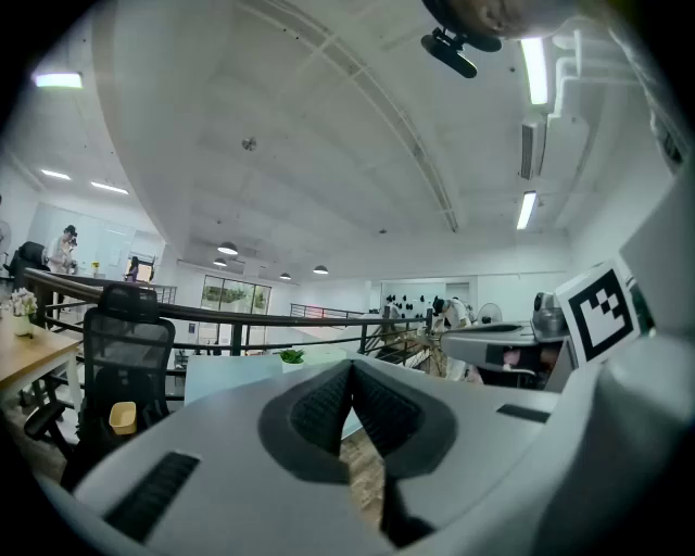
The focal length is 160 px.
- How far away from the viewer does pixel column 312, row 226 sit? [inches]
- 189.3 in.
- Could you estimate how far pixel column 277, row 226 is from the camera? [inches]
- 189.0 in.
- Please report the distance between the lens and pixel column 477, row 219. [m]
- 3.233 m.
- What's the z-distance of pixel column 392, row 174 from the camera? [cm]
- 263.9 cm.
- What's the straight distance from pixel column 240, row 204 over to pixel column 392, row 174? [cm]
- 379.4 cm.
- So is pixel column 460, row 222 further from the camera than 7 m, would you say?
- No.
